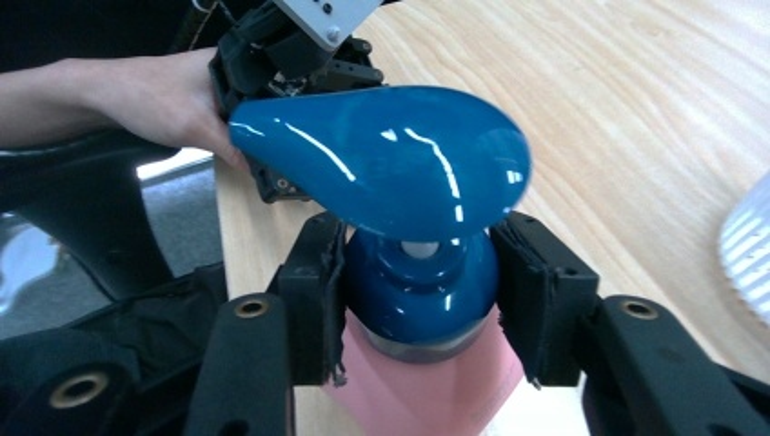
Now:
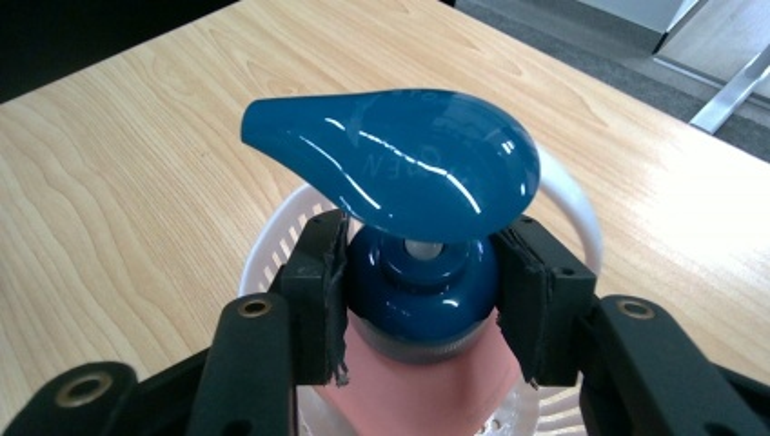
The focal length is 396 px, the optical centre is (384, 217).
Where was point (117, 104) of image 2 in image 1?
[487, 17]
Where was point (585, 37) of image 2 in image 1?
out of view
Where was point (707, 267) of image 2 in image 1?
out of view
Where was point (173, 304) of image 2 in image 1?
[571, 174]
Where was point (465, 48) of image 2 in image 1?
out of view
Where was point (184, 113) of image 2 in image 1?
[551, 34]
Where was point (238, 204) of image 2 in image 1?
[620, 113]
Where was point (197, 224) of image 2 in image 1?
[582, 120]
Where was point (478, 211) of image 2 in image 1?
moved
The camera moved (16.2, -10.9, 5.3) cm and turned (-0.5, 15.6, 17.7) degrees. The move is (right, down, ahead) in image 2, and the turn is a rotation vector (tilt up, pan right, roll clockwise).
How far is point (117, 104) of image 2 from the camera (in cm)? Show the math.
Match in image 1: (487, 17)
Lens distortion: small
With the camera's turn undone = (487, 17) rotated by (0.5, -15.6, -17.7) degrees = (314, 10)
Shift in x = 314 − 117 = 197 px
Pixels from centre = 314 − 384 = -70 px
Depth = (focal length × move right − pixels from centre × move ahead) / shift = (396 × 16.2 − (-70) × 5.3) / 197 = (6415.2 − (-371)) / 197 = 6786.2 / 197 = 34.4 cm
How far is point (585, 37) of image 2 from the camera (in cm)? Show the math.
Match in image 1: out of view, so can't triangulate
Depth by eye ≈ 139.5 cm
